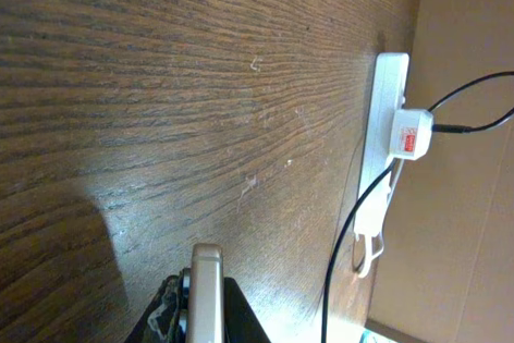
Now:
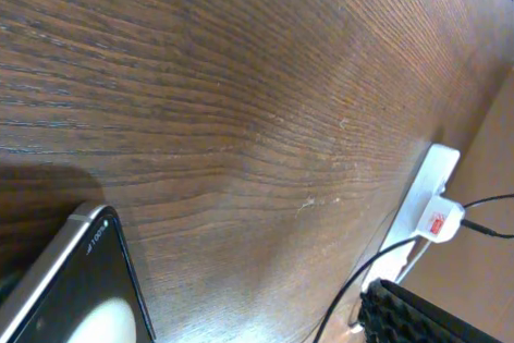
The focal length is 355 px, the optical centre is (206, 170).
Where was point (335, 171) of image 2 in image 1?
[272, 130]
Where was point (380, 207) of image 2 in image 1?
[345, 145]
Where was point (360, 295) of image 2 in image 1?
[356, 239]
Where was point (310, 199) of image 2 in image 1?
[251, 179]
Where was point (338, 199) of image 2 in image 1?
[290, 161]
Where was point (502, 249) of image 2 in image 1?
[474, 138]
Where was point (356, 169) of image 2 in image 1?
[300, 116]
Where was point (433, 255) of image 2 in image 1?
[412, 166]
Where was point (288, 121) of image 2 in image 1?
[153, 89]
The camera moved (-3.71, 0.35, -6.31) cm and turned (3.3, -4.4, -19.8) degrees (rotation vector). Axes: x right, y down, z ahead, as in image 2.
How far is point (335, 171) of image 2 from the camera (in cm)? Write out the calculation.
Match in image 1: (272, 130)
Lens distortion: small
With the camera's turn undone = (272, 130) rotated by (-3.3, 4.4, 19.8) degrees = (306, 179)
Shift in x = 306 − 335 = -29 px
Pixels from centre = 306 − 206 = 100 px
Depth = (focal length × move right − pixels from centre × move ahead) / shift = (355 × (-3.71) − 100 × (-6.31)) / (-29) = (-1317.05 − (-631)) / (-29) = -686.05 / (-29) = 23.7 cm
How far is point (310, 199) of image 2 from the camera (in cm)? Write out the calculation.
Match in image 1: (251, 179)
Lens distortion: small
With the camera's turn undone = (251, 179) rotated by (-3.3, 4.4, 19.8) degrees = (269, 219)
Shift in x = 269 − 310 = -41 px
Pixels from centre = 269 − 206 = 63 px
Depth = (focal length × move right − pixels from centre × move ahead) / shift = (355 × (-3.71) − 63 × (-6.31)) / (-41) = (-1317.05 − (-397.53)) / (-41) = -919.52 / (-41) = 22.4 cm
